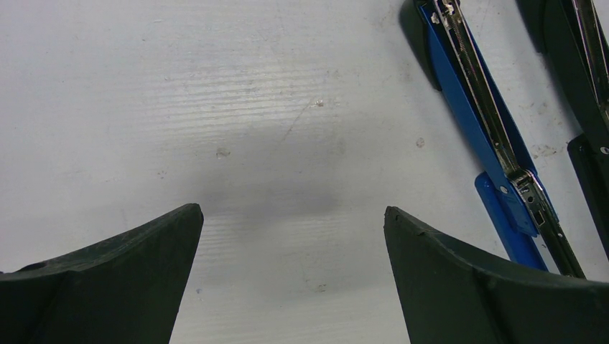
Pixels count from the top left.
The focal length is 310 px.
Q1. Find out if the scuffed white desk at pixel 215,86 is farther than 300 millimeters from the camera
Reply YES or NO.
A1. NO

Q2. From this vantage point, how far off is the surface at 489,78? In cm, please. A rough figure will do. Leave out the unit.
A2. 19

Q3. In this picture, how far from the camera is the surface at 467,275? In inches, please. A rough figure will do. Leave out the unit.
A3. 3

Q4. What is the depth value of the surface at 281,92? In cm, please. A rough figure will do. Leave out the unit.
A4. 20

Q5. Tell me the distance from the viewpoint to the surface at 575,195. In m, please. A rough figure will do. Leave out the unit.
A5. 0.25

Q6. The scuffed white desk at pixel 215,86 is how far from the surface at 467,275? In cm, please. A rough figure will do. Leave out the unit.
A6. 17

